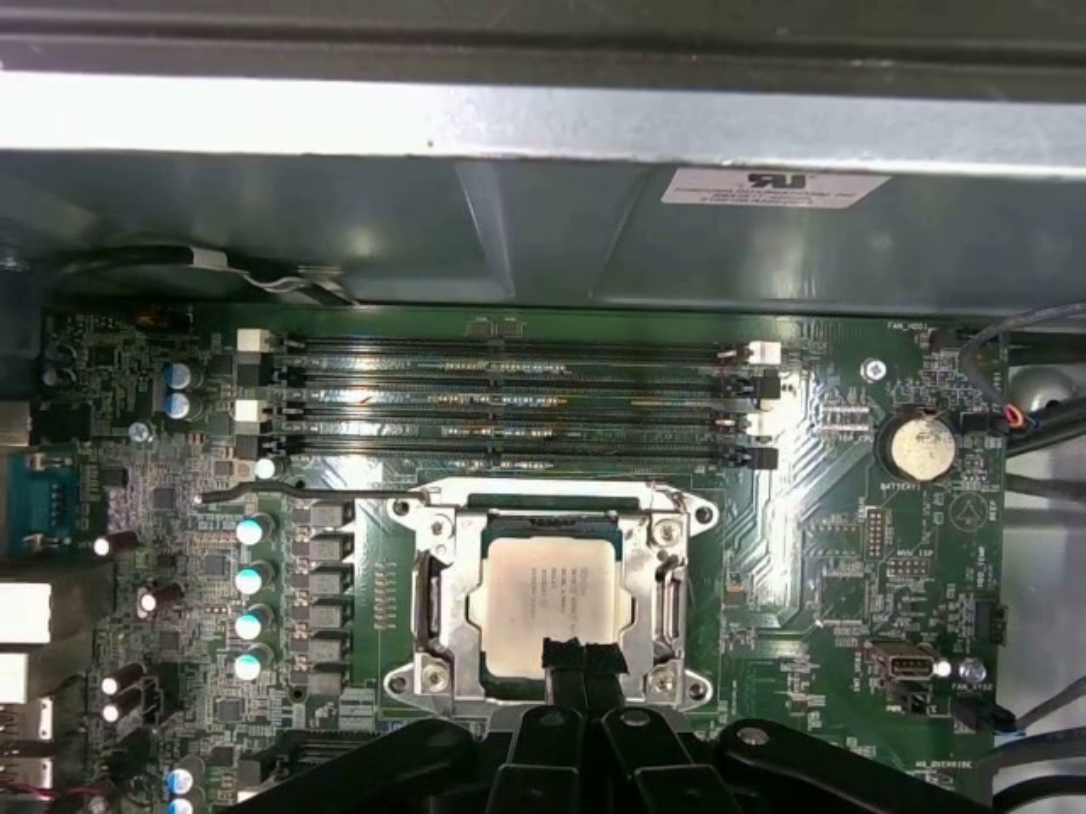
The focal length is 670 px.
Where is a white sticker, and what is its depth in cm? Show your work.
Pixel: (710, 187)
Opposite edges: (669, 185), (869, 192)
Span in the image = √((869 − 669)² + (192 − 185)²) = 200 px
Actual span ≈ 3.0 cm
Depth = focal length × actual span / span in the image = 670 × 3.0 / 200 = 10.1 cm
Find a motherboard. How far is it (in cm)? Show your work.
Pixel: (284, 475)
Opposite edges: (33, 561), (1000, 551)
Span in the image = √((1000 − 33)² + (561 − 551)²) = 967 px
Actual span ≈ 30.0 cm
Depth = focal length × actual span / span in the image = 670 × 30.0 / 967 = 20.8 cm
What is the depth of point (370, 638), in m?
0.21
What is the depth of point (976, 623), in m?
0.21
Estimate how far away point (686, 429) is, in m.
0.21
